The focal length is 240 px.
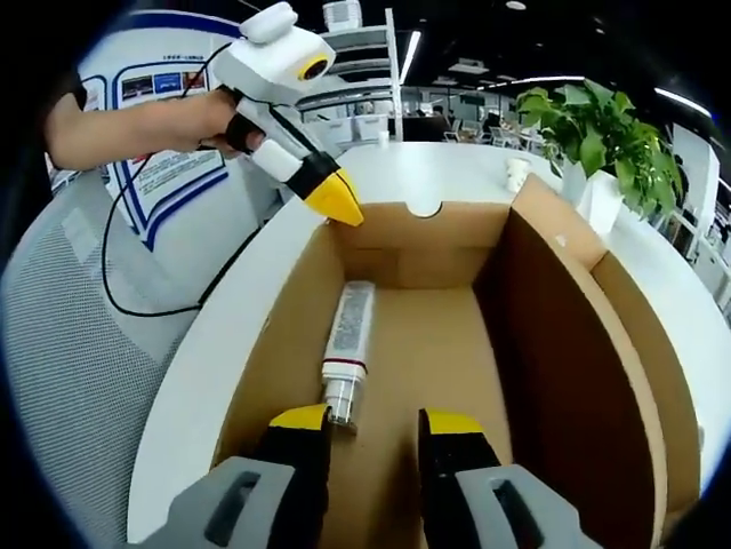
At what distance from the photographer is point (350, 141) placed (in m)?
1.791

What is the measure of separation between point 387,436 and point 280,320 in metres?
0.097

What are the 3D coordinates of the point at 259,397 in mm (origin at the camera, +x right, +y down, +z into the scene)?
(-48, 42, 86)

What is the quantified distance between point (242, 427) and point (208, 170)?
206.0cm

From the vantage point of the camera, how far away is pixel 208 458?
0.119m

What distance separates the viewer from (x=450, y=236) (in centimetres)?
19.4

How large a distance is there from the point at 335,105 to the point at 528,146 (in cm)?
431.7

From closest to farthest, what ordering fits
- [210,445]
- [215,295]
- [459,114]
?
[210,445] < [215,295] < [459,114]

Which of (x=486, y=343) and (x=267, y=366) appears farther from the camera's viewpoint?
(x=486, y=343)

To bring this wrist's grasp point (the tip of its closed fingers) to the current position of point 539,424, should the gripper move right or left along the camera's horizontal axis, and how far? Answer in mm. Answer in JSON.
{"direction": "right", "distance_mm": 92}

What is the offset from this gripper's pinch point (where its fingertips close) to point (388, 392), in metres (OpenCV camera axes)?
(-0.002, 0.012, 0.030)

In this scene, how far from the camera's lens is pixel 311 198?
15.3 cm

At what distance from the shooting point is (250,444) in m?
0.073

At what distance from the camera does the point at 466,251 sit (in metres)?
0.201

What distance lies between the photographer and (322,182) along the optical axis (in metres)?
0.148

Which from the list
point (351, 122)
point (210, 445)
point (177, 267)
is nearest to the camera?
point (210, 445)

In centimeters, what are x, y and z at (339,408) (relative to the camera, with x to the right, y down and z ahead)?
(-2.1, 6.8, 13.2)

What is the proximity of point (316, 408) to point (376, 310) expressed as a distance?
127mm

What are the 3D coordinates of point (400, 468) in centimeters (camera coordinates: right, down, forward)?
(1.5, 10.4, 11.8)

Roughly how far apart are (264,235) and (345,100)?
10.175ft

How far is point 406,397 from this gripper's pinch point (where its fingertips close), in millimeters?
32

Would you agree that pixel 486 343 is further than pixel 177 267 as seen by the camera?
No

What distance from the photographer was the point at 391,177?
566 mm

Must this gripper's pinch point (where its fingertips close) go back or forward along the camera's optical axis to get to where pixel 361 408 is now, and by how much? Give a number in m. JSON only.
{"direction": "forward", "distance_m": 0.023}

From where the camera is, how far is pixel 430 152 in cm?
88.0

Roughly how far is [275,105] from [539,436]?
0.297 meters

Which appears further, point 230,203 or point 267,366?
point 230,203
